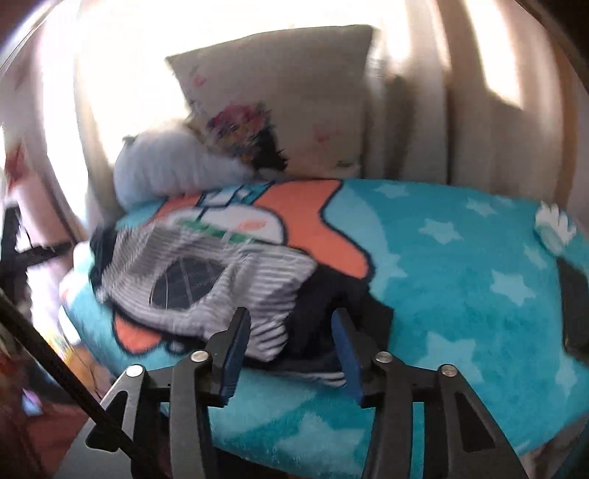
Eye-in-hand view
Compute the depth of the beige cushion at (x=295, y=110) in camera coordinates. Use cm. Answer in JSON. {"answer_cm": 30.6}
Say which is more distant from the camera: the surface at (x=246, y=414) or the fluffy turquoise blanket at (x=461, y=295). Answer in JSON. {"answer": "fluffy turquoise blanket at (x=461, y=295)"}
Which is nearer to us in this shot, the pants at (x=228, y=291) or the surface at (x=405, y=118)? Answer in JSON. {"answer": "pants at (x=228, y=291)"}
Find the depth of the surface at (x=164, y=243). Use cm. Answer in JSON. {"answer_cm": 27.2}
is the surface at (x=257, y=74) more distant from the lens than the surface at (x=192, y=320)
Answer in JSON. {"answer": true}
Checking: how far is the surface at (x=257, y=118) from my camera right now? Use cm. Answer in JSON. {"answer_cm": 32.3}
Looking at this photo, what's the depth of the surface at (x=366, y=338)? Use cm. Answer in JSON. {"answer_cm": 8.5}
